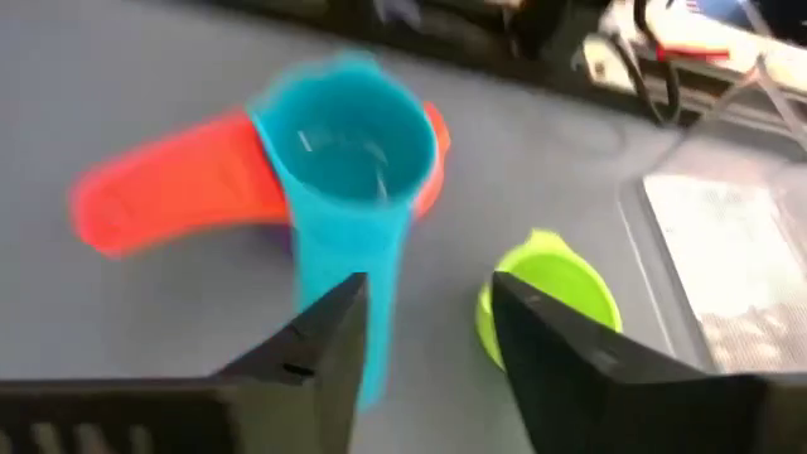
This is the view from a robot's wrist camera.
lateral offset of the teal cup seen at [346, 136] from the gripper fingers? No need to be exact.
4 cm left
